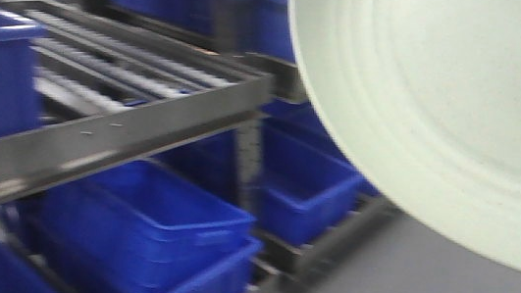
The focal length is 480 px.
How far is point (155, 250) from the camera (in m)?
0.990
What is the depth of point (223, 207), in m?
1.243
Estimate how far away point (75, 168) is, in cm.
84.6
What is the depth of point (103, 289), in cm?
104.4
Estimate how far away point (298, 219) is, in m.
1.478
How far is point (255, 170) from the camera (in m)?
1.883
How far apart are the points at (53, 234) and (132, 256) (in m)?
0.271
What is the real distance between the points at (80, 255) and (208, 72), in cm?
55.9
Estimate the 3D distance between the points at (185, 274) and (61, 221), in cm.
32.3
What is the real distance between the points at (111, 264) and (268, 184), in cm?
89.1
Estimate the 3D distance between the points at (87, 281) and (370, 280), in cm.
97.5
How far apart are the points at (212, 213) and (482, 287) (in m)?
0.956
